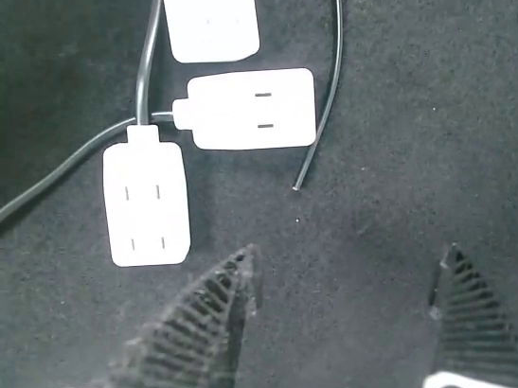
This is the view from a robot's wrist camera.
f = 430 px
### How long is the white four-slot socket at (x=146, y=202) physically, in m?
I make the white four-slot socket at (x=146, y=202) about 0.056 metres.

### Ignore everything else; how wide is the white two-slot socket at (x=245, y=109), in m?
That'd be about 0.029 metres.

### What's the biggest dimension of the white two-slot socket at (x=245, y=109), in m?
0.056 metres, roughly.

